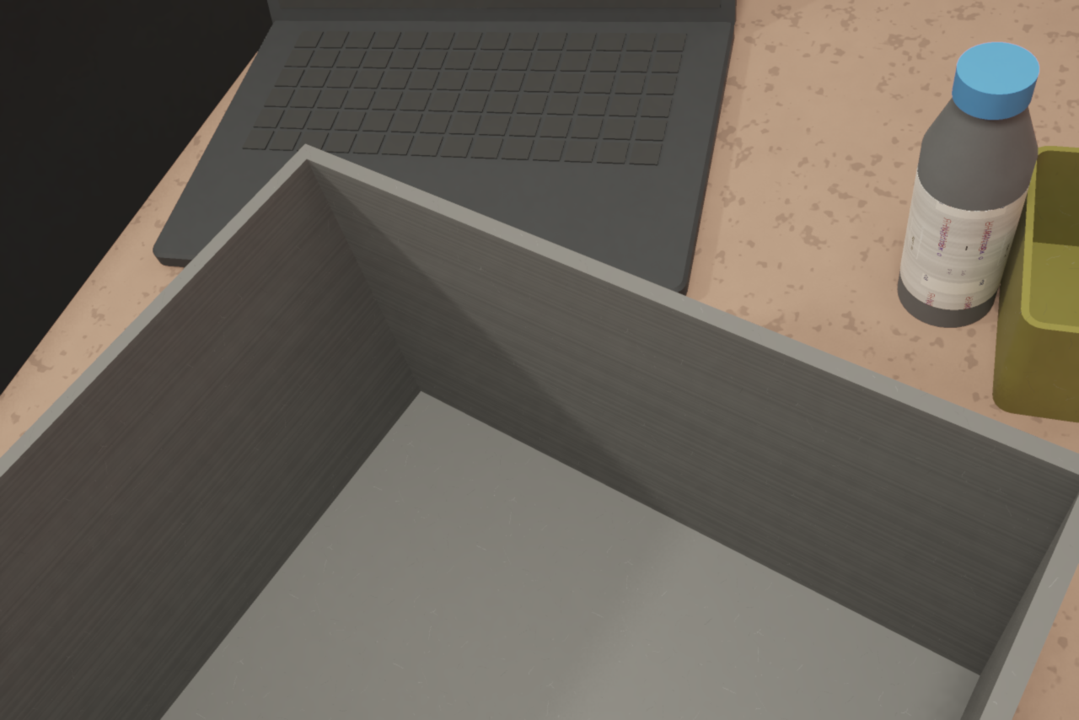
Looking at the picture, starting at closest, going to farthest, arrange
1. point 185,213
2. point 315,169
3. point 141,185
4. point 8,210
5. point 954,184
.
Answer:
point 315,169 → point 954,184 → point 185,213 → point 8,210 → point 141,185

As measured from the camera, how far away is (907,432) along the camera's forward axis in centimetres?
31.0

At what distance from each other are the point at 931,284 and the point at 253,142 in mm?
412

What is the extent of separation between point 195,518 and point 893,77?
45.4cm

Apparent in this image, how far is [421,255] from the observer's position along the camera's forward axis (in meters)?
0.41

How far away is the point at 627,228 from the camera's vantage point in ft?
1.85

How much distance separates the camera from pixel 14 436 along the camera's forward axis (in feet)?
1.88

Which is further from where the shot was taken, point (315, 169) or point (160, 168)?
point (160, 168)

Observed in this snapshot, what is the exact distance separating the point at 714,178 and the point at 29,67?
456mm

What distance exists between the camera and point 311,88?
679 millimetres

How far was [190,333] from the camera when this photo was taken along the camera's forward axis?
38.8cm

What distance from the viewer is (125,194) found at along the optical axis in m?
0.79

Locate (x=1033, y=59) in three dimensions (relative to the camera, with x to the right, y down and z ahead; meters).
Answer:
(0.192, -0.117, 0.406)

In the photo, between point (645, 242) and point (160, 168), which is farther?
point (160, 168)

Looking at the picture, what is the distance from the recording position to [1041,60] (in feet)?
1.96

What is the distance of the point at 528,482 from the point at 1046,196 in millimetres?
282

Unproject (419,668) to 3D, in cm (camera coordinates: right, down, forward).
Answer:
(-5.2, 13.4, 45.5)

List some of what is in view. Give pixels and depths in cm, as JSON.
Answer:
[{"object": "laptop", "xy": [489, 117], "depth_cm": 63.2}]
